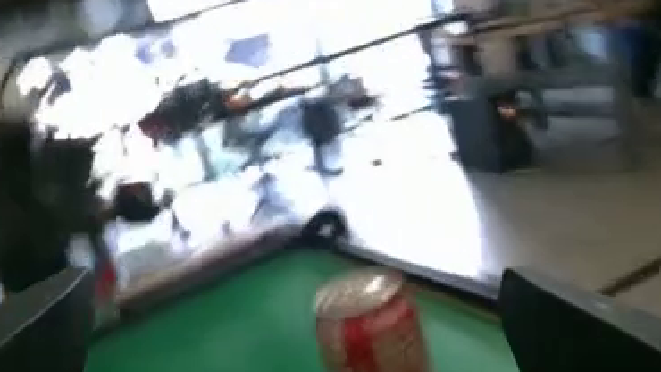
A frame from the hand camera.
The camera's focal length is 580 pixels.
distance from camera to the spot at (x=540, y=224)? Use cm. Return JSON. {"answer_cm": 270.8}
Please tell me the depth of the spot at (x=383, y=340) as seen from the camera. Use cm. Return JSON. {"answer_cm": 33.4}
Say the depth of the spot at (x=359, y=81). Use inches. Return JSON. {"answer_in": 158.5}
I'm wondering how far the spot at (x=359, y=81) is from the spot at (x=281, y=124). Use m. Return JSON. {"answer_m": 0.619}
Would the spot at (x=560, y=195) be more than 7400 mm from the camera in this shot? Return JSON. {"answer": false}
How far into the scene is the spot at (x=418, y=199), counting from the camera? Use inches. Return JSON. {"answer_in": 136.2}
